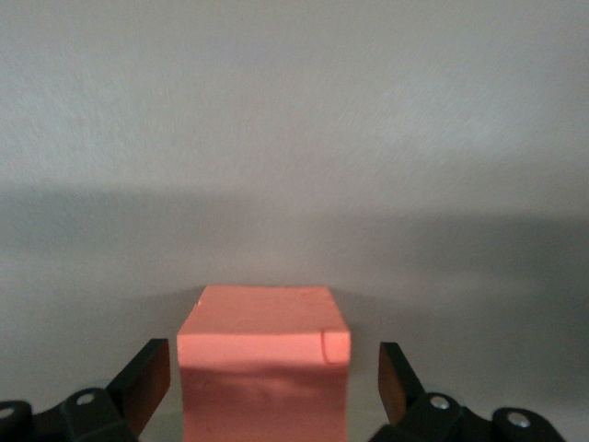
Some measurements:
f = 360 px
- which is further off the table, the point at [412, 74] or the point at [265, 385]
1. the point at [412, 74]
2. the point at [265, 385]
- 2
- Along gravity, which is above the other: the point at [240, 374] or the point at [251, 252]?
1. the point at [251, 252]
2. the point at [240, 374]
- 2
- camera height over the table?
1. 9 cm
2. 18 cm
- 2
